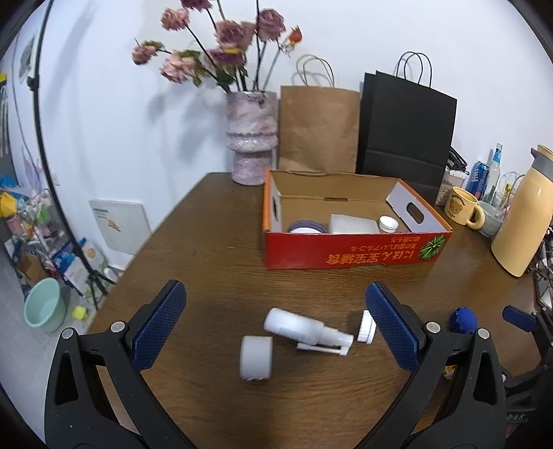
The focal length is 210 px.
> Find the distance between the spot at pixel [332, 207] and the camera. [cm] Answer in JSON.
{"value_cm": 45.5}
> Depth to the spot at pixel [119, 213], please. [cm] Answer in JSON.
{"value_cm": 78.6}
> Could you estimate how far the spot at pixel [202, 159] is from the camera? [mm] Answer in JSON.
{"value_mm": 622}
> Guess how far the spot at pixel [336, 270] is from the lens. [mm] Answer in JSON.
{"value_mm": 302}
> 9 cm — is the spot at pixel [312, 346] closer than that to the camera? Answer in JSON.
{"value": false}
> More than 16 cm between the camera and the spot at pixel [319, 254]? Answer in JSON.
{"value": true}
